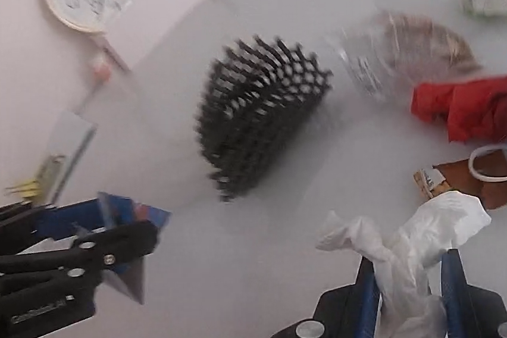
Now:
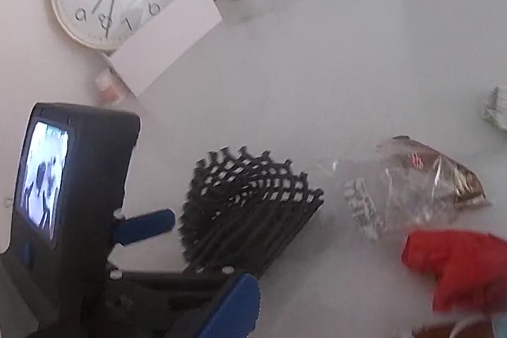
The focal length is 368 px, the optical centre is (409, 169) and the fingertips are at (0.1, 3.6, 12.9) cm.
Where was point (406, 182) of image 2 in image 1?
[404, 48]
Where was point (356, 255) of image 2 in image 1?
[369, 123]
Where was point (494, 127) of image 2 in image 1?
[472, 16]
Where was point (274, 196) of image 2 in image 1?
[287, 82]
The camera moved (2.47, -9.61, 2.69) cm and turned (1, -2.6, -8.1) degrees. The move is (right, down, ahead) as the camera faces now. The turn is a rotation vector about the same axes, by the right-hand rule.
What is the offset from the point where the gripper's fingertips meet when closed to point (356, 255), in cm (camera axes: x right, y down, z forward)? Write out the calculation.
Match in image 1: (369, 123)
Lens distortion: small
Corrected for the turn = (369, 123) rotated by (-1, 2.6, 8.1) degrees = (392, 126)
Parallax in y = 126 − 255 = -129 px
Pixels from centre = 126 − 169 = -43 px
Depth = (focal length × move down − pixels from centre × move ahead) ÷ parallax = (368 × (-9.61) − (-43) × 2.69) ÷ (-129) = (-3536.48 − (-115.67)) ÷ (-129) = -3420.81 ÷ (-129) = 26.5 cm
Right of the camera = (x − centre x) × depth ÷ focal length = (356 − 409) × 26.5 ÷ 368 = -3.8 cm
Down from the camera = (y − centre y) × depth ÷ focal length = (255 − 169) × 26.5 ÷ 368 = 6.2 cm
Offset = (right, down, depth) − fingertips = (-3.8, 6.2, 26.5) − (0.1, 3.6, 12.9) = (-3.9, 2.6, 13.6) cm
Between the fingers? no
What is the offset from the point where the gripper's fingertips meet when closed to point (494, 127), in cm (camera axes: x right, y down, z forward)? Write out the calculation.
Match in image 1: (472, 16)
Lens distortion: too large to triangulate
Depth by eye ≈ 30.8 cm
Right of the camera ≈ 7.3 cm
Down from the camera ≈ -3.6 cm
Offset = (right, down, depth) − fingertips = (7.3, -3.6, 30.8) − (0.1, 3.6, 12.9) = (7.2, -7.2, 17.9) cm
Between the fingers? no
